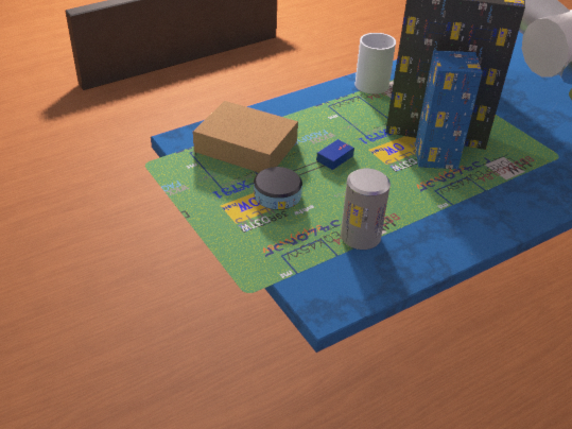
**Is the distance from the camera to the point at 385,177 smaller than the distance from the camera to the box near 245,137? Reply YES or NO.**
YES

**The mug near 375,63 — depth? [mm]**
about 1444 millimetres

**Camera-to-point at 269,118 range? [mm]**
about 1322 millimetres

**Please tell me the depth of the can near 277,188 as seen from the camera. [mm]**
about 1183 millimetres

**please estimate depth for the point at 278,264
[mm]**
about 1095 millimetres

